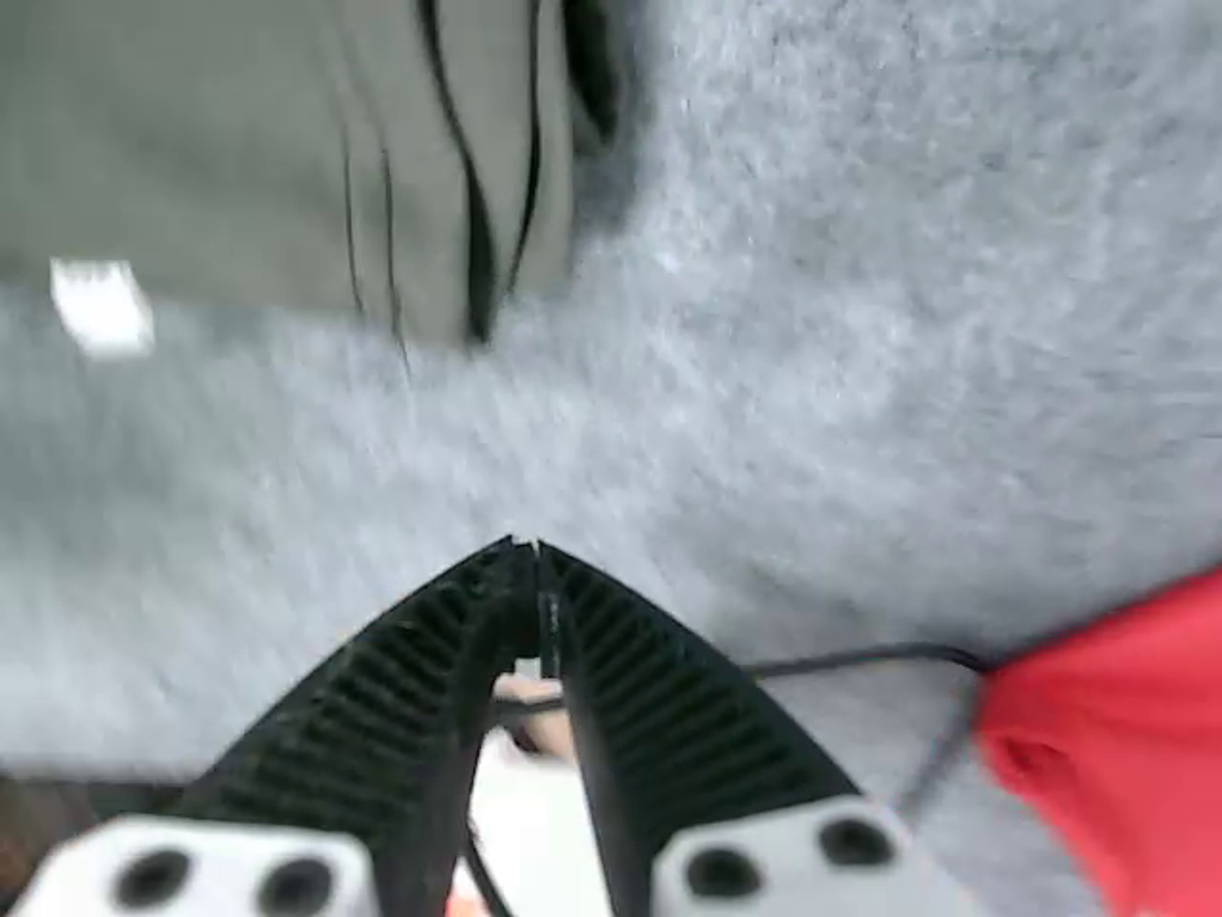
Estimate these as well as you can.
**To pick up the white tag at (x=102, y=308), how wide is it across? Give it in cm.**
2.0 centimetres

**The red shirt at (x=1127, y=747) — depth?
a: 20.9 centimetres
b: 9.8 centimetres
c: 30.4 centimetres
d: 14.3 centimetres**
a

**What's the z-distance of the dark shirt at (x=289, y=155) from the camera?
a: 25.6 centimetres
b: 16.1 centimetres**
b

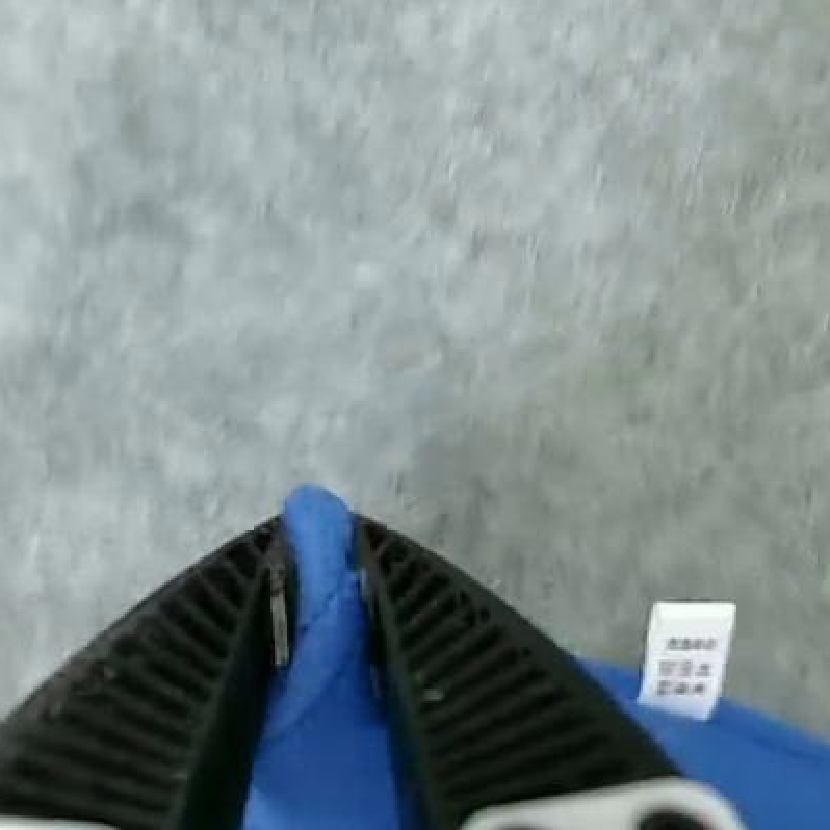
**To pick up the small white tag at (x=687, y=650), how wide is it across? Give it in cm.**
1.5 centimetres

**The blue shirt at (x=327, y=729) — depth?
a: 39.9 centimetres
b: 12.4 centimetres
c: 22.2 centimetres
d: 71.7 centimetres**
b

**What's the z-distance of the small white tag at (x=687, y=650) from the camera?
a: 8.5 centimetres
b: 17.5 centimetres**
b

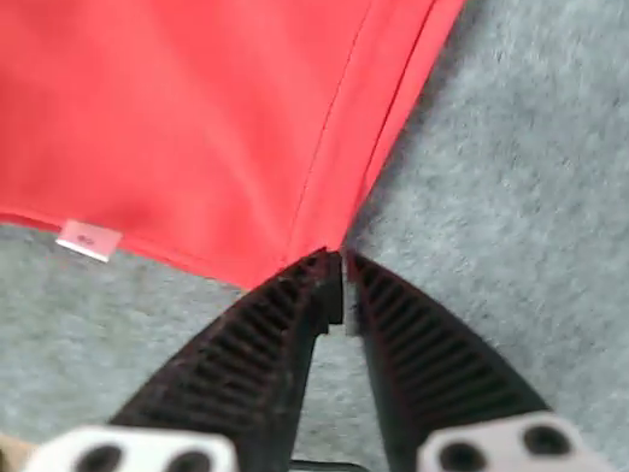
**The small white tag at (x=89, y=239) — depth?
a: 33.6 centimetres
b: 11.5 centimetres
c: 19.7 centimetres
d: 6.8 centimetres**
c

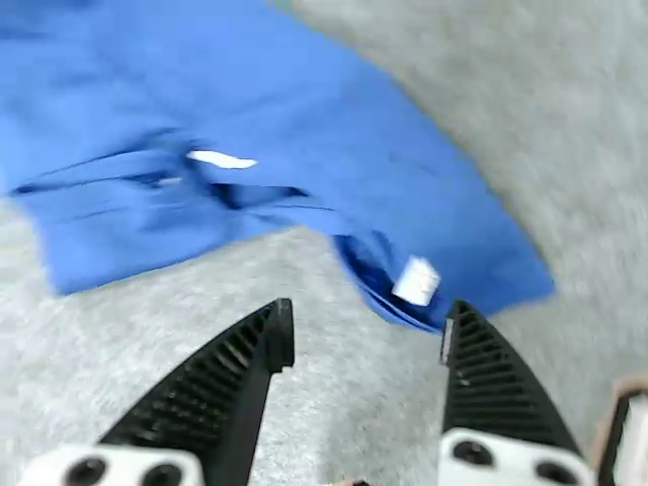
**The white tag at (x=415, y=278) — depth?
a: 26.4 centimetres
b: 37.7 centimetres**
a

